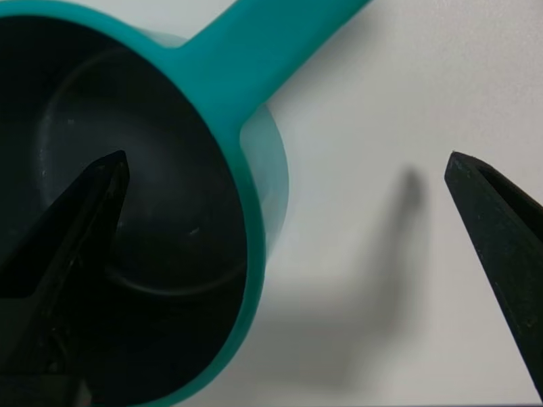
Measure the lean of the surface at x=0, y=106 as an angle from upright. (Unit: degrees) 2
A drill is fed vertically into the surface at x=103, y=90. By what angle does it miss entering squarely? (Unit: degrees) 9
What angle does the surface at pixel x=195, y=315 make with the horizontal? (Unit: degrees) 89
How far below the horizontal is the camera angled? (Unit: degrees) 67
